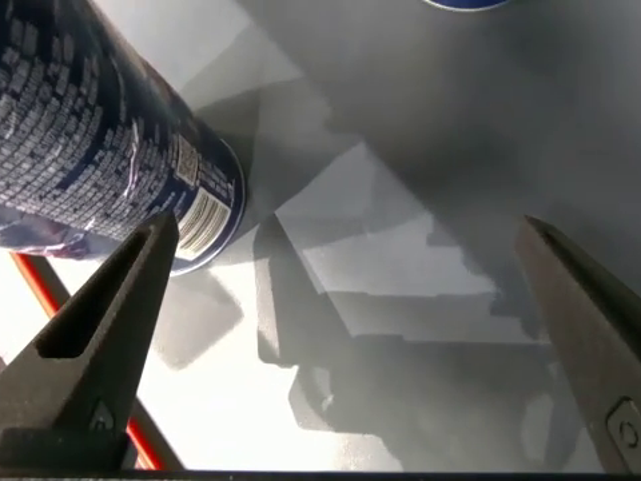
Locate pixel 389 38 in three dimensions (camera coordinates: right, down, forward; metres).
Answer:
(0.032, -0.096, 0.205)

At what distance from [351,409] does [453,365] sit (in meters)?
0.045

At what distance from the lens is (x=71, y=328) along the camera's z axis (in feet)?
0.264

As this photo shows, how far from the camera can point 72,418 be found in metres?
0.067

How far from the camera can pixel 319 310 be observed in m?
0.186

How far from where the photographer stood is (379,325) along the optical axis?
0.179 meters

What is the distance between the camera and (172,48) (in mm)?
228

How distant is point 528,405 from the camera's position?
16.6 centimetres

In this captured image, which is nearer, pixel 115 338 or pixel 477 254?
pixel 115 338

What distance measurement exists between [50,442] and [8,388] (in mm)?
15

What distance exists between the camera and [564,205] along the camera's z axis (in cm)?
17.9

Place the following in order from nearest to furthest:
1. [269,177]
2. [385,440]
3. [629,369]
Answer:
1. [629,369]
2. [385,440]
3. [269,177]

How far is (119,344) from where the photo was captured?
0.272ft

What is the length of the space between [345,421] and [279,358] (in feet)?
0.124

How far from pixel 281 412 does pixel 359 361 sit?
42 millimetres

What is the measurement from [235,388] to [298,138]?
11.6 centimetres

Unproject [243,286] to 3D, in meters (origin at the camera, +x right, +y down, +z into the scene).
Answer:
(-0.035, 0.021, 0.196)

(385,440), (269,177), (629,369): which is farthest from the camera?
(269,177)

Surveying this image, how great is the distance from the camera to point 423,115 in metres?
0.195

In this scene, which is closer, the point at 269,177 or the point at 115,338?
the point at 115,338

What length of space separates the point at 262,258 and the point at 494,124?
4.67 inches

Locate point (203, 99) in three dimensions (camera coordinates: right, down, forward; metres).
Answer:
(-0.059, -0.071, 0.216)

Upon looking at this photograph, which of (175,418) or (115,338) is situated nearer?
(115,338)
